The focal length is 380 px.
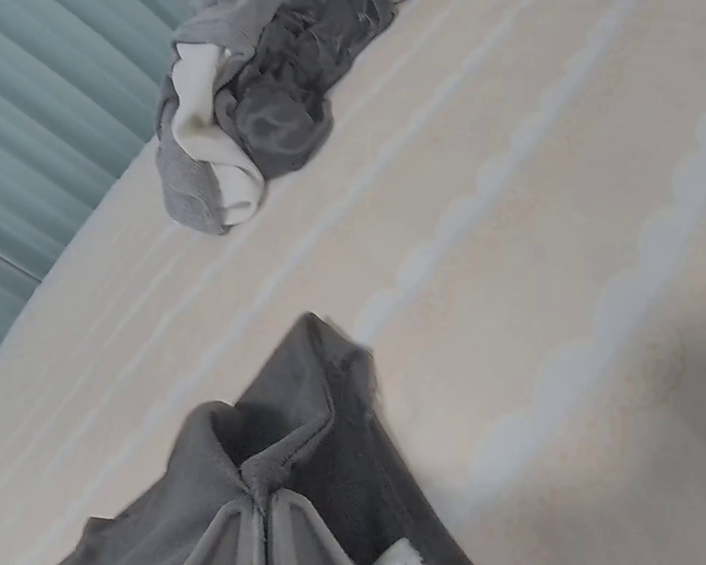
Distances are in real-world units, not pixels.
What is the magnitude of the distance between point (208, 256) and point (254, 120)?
0.113m

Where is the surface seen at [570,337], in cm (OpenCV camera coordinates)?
(6.9, 1.6, 11.5)

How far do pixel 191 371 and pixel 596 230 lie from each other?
0.215 metres

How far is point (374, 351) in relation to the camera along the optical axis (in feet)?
0.500

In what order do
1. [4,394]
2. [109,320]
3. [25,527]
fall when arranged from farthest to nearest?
1. [4,394]
2. [109,320]
3. [25,527]

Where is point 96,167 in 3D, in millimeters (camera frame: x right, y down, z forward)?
(-998, -485, 1257)

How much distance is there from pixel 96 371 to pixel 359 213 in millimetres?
288

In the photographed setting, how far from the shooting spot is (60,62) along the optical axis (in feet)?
3.346

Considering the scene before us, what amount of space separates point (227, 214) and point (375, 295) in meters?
0.173

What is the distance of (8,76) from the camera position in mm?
925

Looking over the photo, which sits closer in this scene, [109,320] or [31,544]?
[31,544]

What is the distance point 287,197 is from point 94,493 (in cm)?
25.1

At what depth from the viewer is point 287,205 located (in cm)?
25.8

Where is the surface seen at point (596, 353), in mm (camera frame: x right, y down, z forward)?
(74, 20, 107)

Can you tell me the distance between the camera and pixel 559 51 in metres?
0.188

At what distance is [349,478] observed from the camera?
11.0cm

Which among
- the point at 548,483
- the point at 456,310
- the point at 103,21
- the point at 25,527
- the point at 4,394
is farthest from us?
the point at 103,21

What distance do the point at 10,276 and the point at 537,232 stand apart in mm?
1891

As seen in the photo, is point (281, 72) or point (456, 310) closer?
point (456, 310)

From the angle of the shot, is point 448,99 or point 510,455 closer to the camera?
point 510,455

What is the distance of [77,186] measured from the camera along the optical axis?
1245 millimetres

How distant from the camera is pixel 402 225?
184 millimetres

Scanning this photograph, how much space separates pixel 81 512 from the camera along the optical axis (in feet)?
0.623
